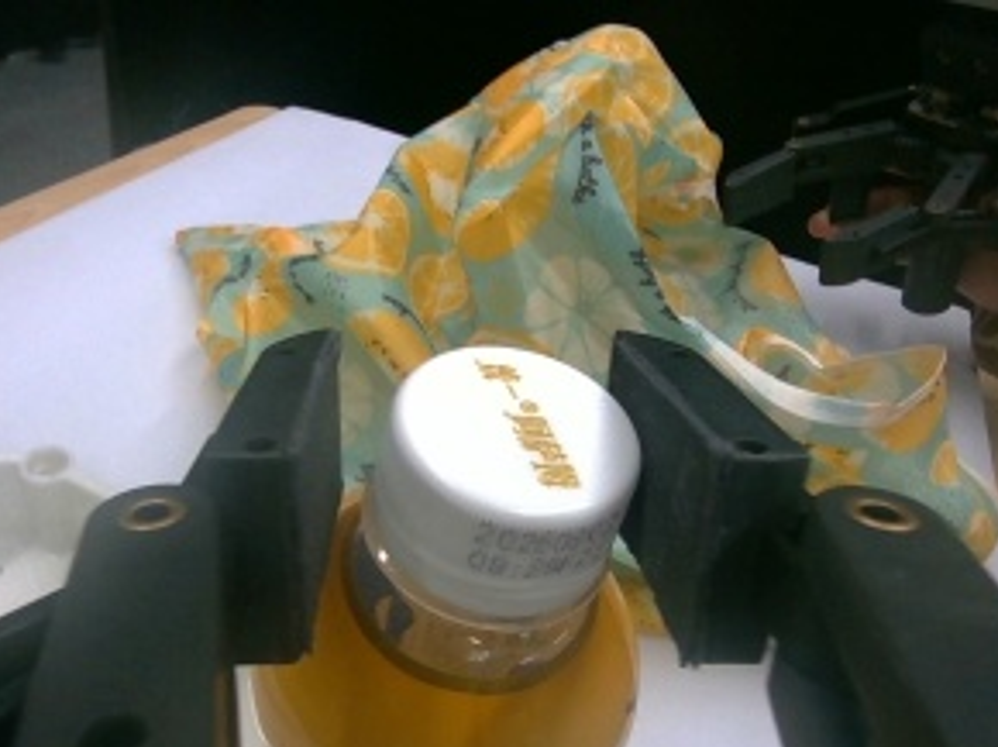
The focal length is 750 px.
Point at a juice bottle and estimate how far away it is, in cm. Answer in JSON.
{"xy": [449, 714], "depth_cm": 9.6}
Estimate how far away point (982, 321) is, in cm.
41.9
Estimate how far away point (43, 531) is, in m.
0.251
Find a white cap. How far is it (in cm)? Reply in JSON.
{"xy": [504, 473], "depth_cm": 8.6}
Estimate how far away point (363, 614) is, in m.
0.100
